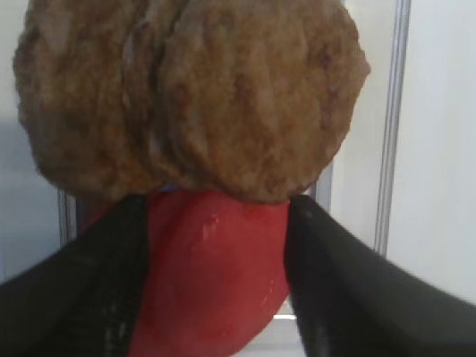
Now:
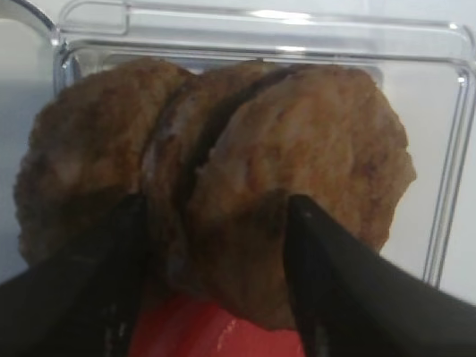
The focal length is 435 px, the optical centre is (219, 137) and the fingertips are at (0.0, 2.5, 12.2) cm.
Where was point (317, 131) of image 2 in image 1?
[267, 7]
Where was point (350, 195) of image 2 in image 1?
[307, 82]
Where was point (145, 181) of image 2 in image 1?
[126, 67]
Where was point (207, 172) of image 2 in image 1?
[172, 40]
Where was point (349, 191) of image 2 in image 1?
[306, 78]
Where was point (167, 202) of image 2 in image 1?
[145, 83]
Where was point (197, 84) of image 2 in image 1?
out of view
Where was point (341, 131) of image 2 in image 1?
[291, 13]
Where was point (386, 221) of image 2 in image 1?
[345, 113]
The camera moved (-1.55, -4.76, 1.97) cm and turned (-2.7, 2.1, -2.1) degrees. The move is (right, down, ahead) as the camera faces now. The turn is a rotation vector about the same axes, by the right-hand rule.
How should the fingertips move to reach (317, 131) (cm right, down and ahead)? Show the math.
Match in image 1: (267, 7)
Lens distortion: small
Without the rotation = (267, 7) rotated by (2.7, -2.1, 2.1) degrees = (257, -14)
Parallax in y = -14 - 131 = -145 px
Pixels from centre = -14 - 137 = -151 px
Depth = (focal length * move down - pixels from centre * move ahead) / parallax = (435 * (-4.76) - (-151) * 1.97) / (-145) = (-2070.6 - (-297.47)) / (-145) = -1773.13 / (-145) = 12.2 cm
Right of the camera = (x - centre x) * depth / focal length = (317 - 219) * 12.2 / 435 = 2.7 cm
Down from the camera = (y - centre y) * depth / focal length = (131 - 137) * 12.2 / 435 = -0.2 cm
Offset = (right, down, depth) - fingertips = (2.7, -0.2, 12.2) - (0.0, 2.5, 12.2) = (2.7, -2.7, 0.0) cm
Between the fingers? no
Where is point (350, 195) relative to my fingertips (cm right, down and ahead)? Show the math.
Match in image 1: (307, 82)
Lens distortion: small
Without the rotation = (307, 82) rotated by (2.7, -2.1, 2.1) degrees = (293, 64)
Parallax in y = 64 - 195 = -131 px
Pixels from centre = 64 - 137 = -73 px
Depth = (focal length * move down - pixels from centre * move ahead) / parallax = (435 * (-4.76) - (-73) * 1.97) / (-131) = (-2070.6 - (-143.81)) / (-131) = -1926.79 / (-131) = 14.7 cm
Right of the camera = (x - centre x) * depth / focal length = (350 - 219) * 14.7 / 435 = 4.4 cm
Down from the camera = (y - centre y) * depth / focal length = (195 - 137) * 14.7 / 435 = 2.0 cm
Offset = (right, down, depth) - fingertips = (4.4, 2.0, 14.7) - (0.0, 2.5, 12.2) = (4.4, -0.5, 2.5) cm
Between the fingers? no
